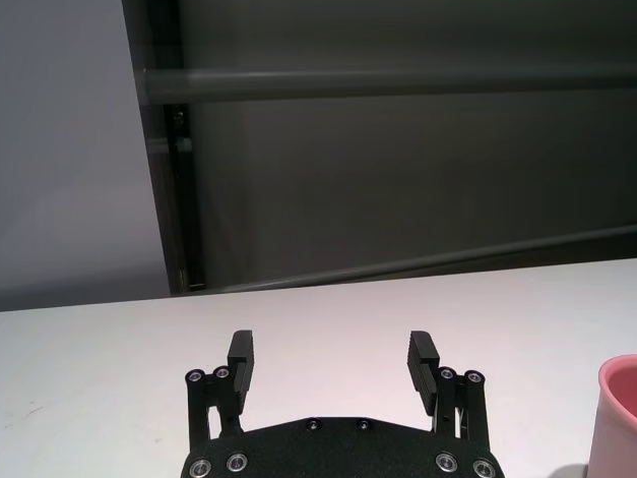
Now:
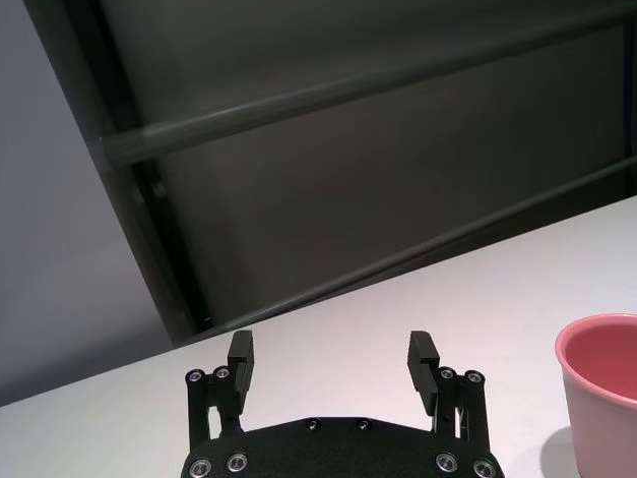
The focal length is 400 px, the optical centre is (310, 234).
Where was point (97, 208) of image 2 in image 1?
[129, 138]
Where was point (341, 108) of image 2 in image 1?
[383, 103]
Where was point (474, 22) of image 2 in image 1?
[534, 50]
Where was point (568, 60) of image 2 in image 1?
[615, 110]
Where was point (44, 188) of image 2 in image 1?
[81, 104]
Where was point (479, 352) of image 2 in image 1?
[487, 368]
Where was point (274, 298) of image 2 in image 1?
[272, 275]
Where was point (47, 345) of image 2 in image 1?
[47, 263]
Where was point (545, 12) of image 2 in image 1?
[605, 57]
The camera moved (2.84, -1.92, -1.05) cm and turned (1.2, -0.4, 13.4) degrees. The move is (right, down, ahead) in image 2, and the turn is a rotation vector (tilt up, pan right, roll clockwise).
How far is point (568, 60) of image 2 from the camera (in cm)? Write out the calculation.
In image 1: (615, 110)
Lens distortion: small
With the camera's turn undone = (615, 110) rotated by (-1.2, 0.4, -13.4) degrees = (581, 51)
Parallax in x = 581 - 568 = 13 px
Pixels from centre = 581 - 310 = 271 px
Depth = (focal length × move right - pixels from centre × move ahead) / parallax = (400 × 2.84 - 271 × (-1.05)) / 13 = (1136 - (-284.55)) / 13 = 1420.55 / 13 = 109.3 cm
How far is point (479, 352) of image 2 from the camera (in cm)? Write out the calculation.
In image 1: (487, 368)
Lens distortion: small
With the camera's turn undone = (487, 368) rotated by (-1.2, 0.4, -13.4) degrees = (519, 332)
Parallax in x = 519 - 479 = 40 px
Pixels from centre = 519 - 310 = 209 px
Depth = (focal length × move right - pixels from centre × move ahead) / parallax = (400 × 2.84 - 209 × (-1.05)) / 40 = (1136 - (-219.45)) / 40 = 1355.45 / 40 = 33.9 cm
